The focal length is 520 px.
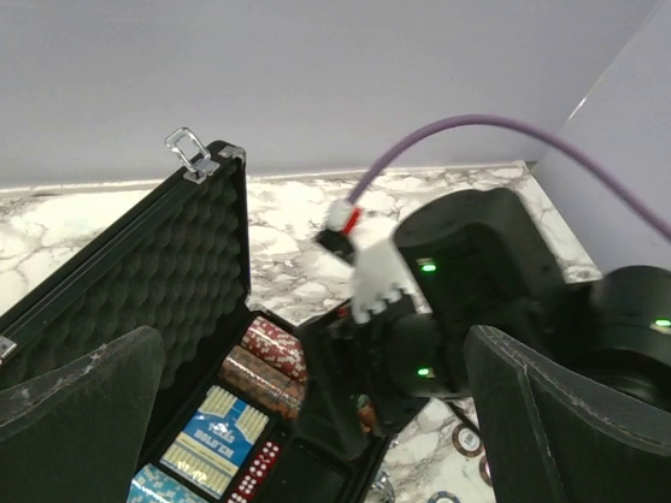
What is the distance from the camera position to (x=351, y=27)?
618 millimetres

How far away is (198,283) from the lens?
19.14 inches

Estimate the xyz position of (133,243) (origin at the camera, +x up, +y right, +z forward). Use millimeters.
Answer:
(5, -139, 360)

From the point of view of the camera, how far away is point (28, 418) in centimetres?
8.3

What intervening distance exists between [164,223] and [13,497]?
1.104 ft

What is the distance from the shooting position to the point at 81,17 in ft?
1.667

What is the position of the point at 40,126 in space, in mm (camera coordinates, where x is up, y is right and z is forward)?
(138, -328, 586)

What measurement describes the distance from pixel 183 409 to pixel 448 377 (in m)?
0.289

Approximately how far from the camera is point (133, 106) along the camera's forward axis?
0.605 metres

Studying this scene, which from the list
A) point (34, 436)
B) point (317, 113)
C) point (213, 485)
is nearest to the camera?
point (34, 436)

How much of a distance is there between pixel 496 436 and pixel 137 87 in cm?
57.9

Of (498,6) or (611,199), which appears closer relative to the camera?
(498,6)

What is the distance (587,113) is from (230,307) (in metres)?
0.702

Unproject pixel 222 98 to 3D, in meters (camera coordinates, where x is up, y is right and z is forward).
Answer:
(0.185, -0.136, 0.638)

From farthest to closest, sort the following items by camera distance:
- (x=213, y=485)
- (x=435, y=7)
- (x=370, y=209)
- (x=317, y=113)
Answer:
(x=370, y=209)
(x=317, y=113)
(x=435, y=7)
(x=213, y=485)

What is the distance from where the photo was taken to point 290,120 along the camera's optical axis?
703 millimetres

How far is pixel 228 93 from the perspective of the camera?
634 millimetres

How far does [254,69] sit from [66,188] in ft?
0.918

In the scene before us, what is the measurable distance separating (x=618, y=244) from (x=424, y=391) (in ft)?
2.221

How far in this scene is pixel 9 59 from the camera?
51.6 centimetres

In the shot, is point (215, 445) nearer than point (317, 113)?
Yes

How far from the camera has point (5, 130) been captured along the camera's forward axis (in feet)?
1.888

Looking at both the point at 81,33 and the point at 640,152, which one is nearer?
the point at 81,33
